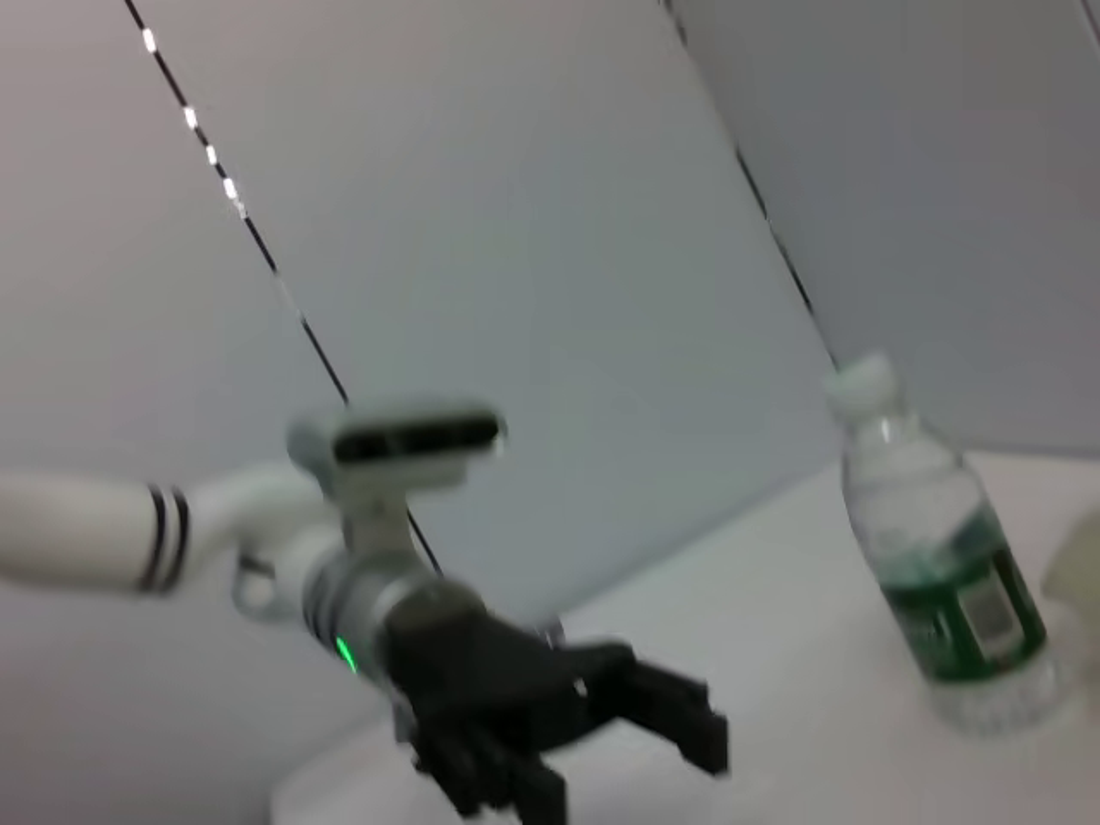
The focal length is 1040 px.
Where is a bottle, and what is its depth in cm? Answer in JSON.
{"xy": [925, 528], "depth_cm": 44.8}
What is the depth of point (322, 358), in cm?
82.8
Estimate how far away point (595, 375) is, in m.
0.889
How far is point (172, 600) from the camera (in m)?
0.811
